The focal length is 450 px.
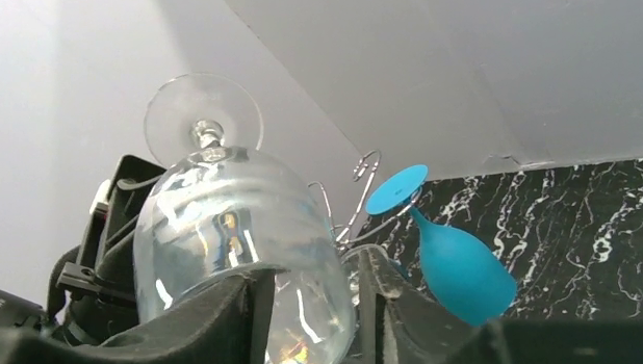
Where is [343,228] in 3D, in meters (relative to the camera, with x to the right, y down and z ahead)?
(0.055, 0.113, 1.085)

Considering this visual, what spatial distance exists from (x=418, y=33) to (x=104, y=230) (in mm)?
668

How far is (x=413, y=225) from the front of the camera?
3.181 feet

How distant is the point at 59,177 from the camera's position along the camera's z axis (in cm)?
77.1

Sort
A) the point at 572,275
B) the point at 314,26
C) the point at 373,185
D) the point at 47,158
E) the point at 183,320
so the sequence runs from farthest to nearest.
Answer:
the point at 373,185 > the point at 314,26 > the point at 47,158 > the point at 572,275 > the point at 183,320

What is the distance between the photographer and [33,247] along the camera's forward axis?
0.741 metres

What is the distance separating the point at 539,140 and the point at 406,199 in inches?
19.90

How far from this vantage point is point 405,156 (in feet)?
3.435

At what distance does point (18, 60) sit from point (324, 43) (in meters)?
0.530

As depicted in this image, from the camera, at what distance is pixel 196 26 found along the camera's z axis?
3.032 feet

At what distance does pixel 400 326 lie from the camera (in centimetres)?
8.6

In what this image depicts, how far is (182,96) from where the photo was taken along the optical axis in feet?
0.872

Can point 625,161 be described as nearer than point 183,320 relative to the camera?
No

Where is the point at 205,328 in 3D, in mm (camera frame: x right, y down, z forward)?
(-21, 27, 83)

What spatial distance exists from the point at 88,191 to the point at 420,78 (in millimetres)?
629

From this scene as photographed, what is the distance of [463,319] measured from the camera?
8.1 cm

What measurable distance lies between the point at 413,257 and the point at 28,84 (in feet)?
2.448

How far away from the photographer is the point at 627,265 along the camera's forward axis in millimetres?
586

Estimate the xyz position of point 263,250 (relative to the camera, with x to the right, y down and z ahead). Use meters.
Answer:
(-0.015, 0.018, 0.120)

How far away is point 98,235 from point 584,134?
29.56 inches

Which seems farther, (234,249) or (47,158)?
(47,158)

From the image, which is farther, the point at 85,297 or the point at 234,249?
the point at 85,297

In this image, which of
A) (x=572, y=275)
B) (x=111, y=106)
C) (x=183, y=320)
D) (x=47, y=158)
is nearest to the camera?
(x=183, y=320)
